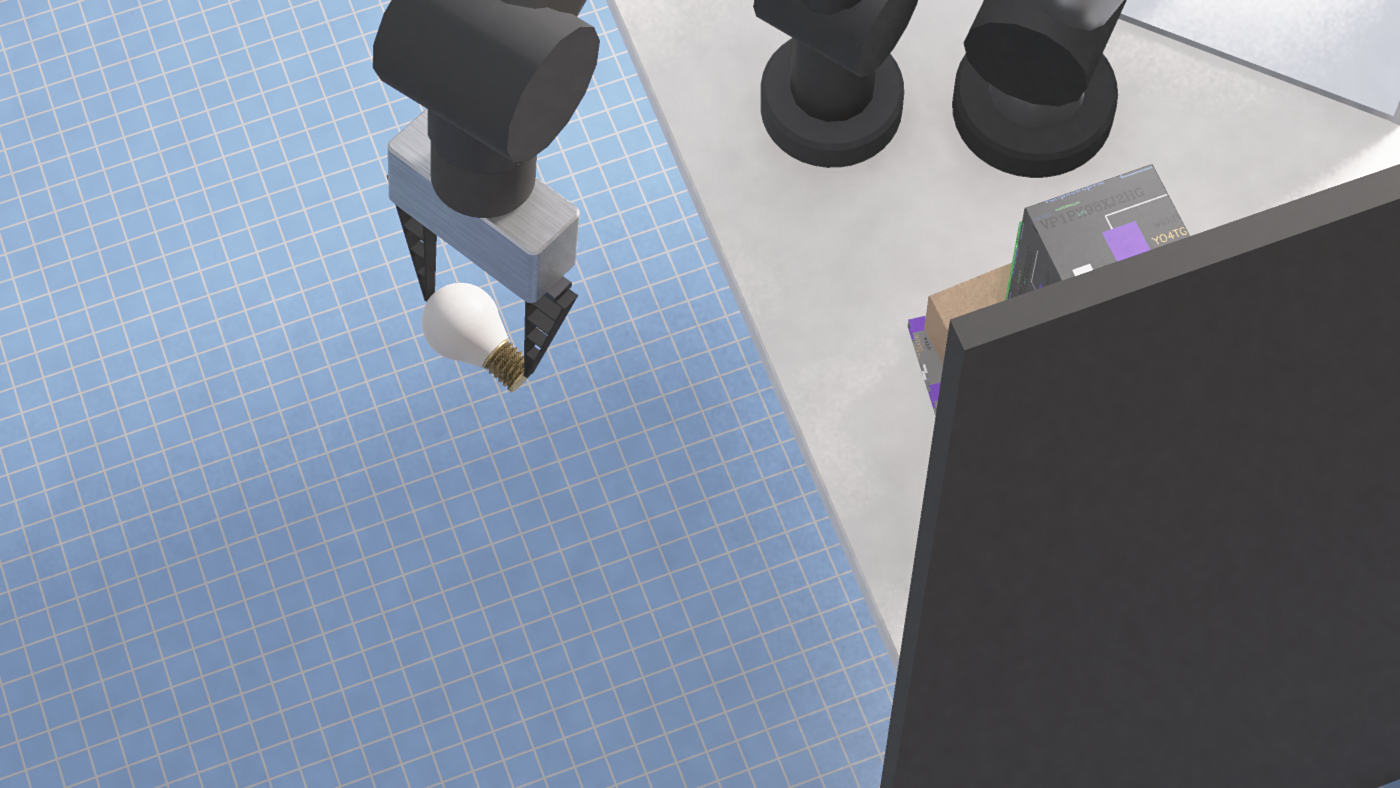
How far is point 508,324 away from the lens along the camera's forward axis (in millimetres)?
3109

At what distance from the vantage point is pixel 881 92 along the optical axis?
2.209 metres

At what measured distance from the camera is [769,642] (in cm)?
294.1

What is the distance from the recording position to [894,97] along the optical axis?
2.207 meters

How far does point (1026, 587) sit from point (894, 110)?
48.8cm

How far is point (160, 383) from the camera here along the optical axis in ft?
10.113

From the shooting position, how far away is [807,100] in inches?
85.93

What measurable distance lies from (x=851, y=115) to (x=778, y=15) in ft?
0.470

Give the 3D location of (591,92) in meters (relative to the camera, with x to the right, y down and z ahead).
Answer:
(-0.127, -0.353, 3.239)

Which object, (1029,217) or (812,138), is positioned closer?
(1029,217)

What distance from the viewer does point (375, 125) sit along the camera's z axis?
322.3cm

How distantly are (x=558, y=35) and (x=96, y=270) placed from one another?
1735 mm

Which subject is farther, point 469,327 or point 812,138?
point 812,138

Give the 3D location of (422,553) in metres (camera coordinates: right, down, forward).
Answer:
(-0.300, 0.173, 2.990)

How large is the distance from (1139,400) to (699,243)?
1535 mm

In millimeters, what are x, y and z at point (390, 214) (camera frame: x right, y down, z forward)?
(-355, -206, 3172)

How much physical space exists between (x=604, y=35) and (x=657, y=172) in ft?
0.650

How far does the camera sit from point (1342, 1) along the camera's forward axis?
2271 millimetres

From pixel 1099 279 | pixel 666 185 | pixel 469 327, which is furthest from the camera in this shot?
pixel 666 185

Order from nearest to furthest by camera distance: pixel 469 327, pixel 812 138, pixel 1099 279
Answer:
1. pixel 1099 279
2. pixel 469 327
3. pixel 812 138

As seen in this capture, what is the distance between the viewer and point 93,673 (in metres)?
2.936

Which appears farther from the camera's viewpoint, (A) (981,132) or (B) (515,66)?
(A) (981,132)

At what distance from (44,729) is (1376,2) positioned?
1.554m
